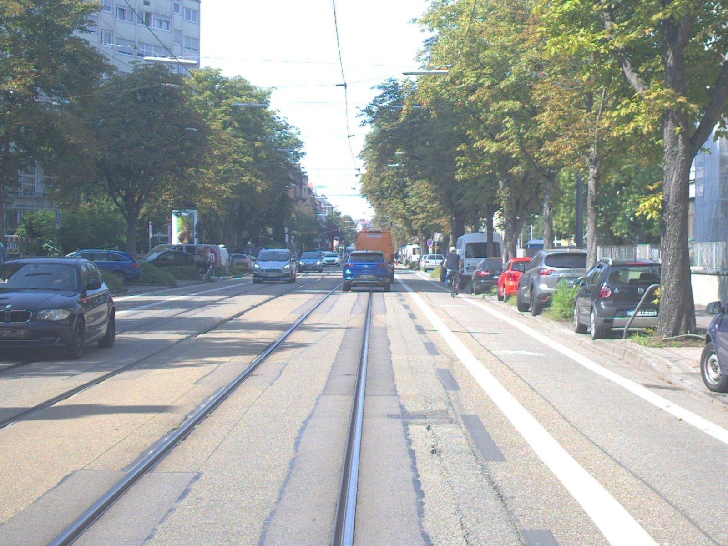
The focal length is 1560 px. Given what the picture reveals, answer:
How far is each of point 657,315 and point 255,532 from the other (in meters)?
20.4

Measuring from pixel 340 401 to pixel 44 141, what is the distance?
3913cm

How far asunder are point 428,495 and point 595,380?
10383 millimetres

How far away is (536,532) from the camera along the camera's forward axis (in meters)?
8.71

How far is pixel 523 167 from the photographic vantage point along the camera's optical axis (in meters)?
53.2

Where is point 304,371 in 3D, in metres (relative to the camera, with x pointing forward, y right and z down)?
(20.52, -0.78, 1.28)

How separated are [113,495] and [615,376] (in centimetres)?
1238

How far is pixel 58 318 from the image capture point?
21.6 meters

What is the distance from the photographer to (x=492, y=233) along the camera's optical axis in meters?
69.8

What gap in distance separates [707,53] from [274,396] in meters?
10.4

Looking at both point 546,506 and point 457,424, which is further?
point 457,424

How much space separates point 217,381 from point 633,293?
11766 millimetres

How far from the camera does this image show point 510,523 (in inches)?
351

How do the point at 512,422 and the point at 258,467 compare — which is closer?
the point at 258,467

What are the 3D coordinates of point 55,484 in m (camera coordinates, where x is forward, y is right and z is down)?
(10.31, -2.03, 1.39)

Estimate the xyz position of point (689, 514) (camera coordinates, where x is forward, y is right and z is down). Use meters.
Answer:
(9.57, 2.00, 1.48)

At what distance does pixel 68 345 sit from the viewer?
849 inches

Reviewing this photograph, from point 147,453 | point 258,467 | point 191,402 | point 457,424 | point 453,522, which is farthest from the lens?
point 191,402

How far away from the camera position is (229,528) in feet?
29.0

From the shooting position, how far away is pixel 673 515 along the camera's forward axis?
9.42m

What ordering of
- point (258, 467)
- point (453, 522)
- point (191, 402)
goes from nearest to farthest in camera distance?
point (453, 522) → point (258, 467) → point (191, 402)

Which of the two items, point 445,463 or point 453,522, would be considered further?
point 445,463

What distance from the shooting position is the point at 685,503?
10.1 meters
